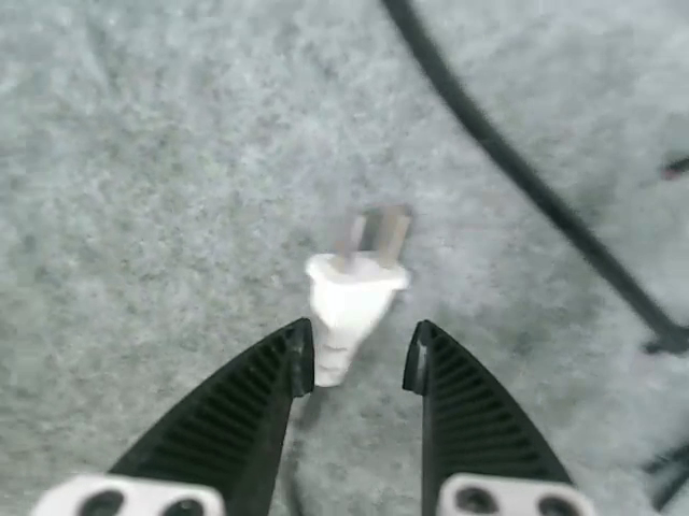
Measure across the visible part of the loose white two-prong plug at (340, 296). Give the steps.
Actual size: about 2.4 cm
Endpoints: (310, 296), (395, 296)
Size in the image = 395 - 310 = 85 px
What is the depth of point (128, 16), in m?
0.103
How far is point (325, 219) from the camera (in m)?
0.126
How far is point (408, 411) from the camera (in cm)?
15.7
